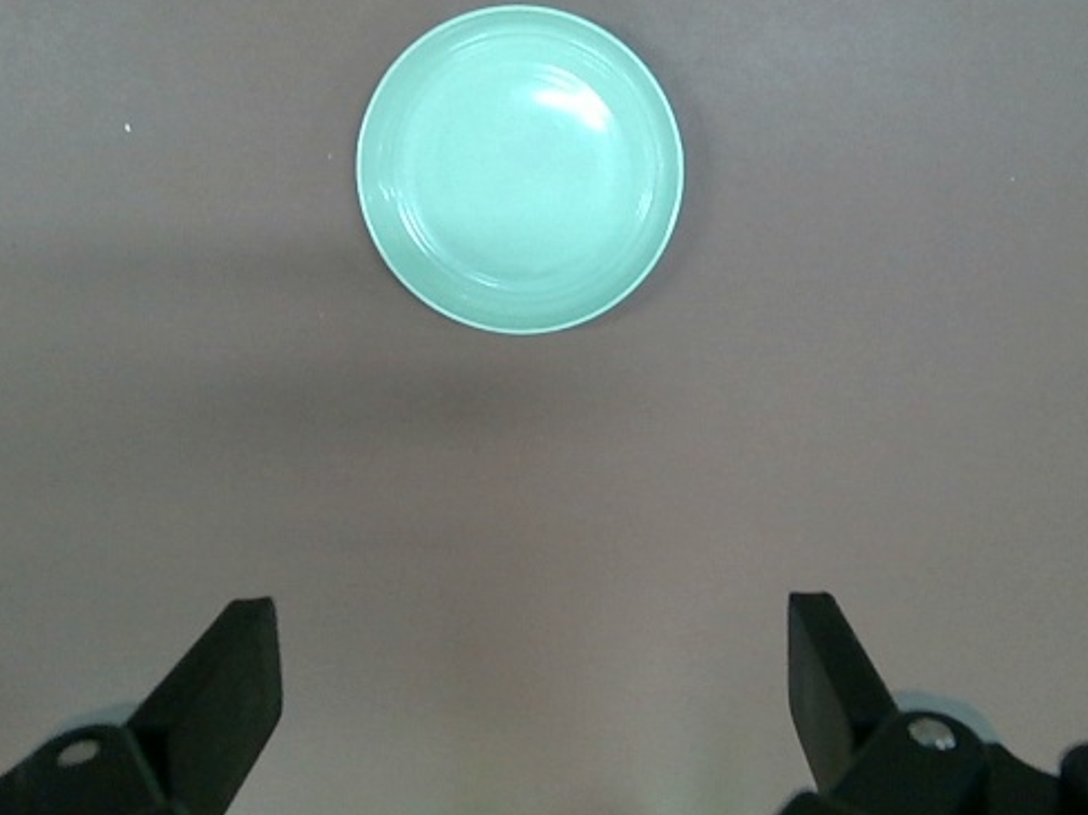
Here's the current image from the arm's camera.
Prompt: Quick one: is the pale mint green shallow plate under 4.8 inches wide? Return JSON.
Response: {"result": false}

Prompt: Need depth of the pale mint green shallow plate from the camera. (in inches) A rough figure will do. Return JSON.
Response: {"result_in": 21}

